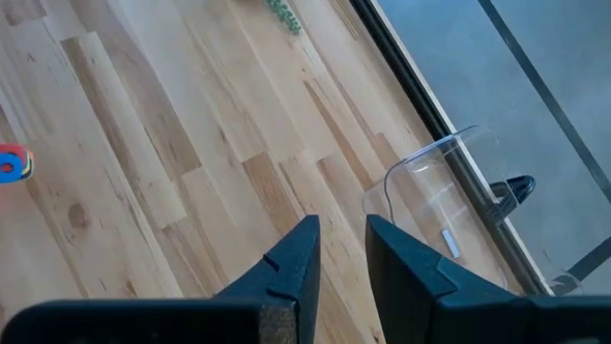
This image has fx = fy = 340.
> Tell me the distance from the camera to pixel [471, 212]. Use mm. Just the number.
494
> Tell me the distance from the camera to pixel [490, 224]. Use mm. Just the number.
483
> Tell me the distance from the camera to pixel [257, 167]. Use mm. Just the number.
454
